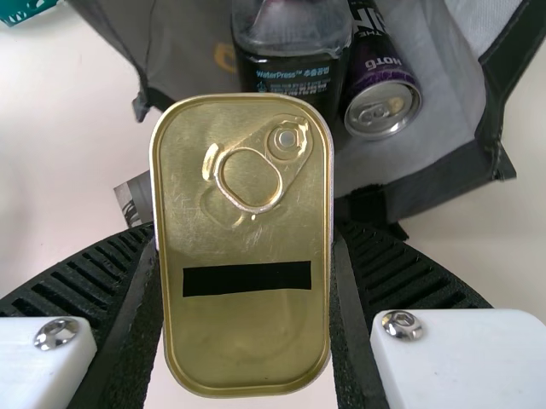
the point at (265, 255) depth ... 0.104 metres
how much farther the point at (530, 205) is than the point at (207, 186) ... 0.138 metres
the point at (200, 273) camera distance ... 0.103 metres
